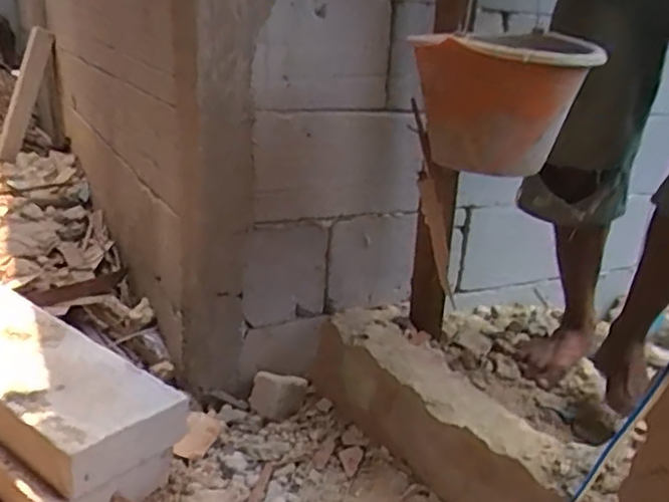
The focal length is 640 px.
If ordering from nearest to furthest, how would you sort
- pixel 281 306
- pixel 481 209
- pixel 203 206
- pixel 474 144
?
pixel 474 144, pixel 203 206, pixel 281 306, pixel 481 209

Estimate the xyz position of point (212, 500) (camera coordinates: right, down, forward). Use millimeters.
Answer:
(-180, 369, 940)

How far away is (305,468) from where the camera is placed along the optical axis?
1.02 metres

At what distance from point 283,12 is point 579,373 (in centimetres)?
85.7

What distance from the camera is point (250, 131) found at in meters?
1.08

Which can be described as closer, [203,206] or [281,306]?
[203,206]

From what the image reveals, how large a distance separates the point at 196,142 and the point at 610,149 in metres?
0.69

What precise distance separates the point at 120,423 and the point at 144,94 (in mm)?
733

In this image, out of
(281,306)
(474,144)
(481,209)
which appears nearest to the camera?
(474,144)

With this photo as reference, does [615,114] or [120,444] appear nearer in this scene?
[120,444]

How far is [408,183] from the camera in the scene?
4.162 ft

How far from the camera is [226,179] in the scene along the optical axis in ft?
3.64

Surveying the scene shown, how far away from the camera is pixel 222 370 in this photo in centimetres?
123.3

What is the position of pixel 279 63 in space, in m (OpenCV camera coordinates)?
(-0.091, -0.311, 1.056)

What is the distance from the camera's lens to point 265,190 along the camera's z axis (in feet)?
3.78

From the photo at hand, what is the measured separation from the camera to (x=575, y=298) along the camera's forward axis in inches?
49.21

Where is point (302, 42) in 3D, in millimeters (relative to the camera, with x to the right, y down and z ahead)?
(-53, -348, 1062)

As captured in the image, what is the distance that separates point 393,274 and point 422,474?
0.49m

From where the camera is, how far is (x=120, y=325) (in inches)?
58.04

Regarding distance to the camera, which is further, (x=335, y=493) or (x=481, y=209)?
(x=481, y=209)

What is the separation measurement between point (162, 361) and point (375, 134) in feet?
2.16

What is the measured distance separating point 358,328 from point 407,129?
1.267ft

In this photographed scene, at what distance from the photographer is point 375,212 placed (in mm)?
1274
